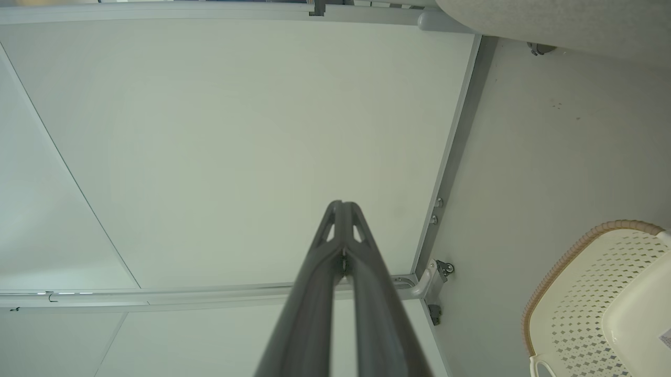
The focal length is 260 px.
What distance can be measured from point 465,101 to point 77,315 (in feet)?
5.334

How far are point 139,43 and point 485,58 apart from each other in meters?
0.907

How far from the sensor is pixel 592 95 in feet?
1.457

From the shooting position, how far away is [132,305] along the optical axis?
1010 mm

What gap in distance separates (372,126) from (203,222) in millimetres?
664

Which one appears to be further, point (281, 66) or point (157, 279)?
point (157, 279)

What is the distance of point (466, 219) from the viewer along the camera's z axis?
849mm

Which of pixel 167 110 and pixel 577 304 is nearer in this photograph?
pixel 577 304

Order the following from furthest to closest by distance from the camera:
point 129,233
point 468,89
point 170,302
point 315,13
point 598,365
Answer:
point 170,302 > point 129,233 > point 468,89 > point 315,13 > point 598,365

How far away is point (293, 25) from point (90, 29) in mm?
481

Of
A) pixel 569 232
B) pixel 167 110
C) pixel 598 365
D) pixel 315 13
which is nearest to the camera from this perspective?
pixel 598 365

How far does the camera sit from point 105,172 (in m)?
0.768

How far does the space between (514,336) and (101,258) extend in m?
1.392

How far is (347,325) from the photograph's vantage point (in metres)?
0.927

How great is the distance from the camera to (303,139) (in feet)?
2.522

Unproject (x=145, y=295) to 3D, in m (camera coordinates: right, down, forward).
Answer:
(-0.785, 0.450, 1.047)

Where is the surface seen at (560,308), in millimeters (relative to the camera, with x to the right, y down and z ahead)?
(366, 198, 405)

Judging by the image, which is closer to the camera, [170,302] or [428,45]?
[428,45]

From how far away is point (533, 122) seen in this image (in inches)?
22.69

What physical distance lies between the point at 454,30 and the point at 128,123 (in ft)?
2.947

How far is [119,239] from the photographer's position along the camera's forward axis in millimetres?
908

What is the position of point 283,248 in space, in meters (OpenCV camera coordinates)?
(-0.200, 0.240, 1.000)

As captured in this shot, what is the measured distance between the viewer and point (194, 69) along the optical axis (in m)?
0.645
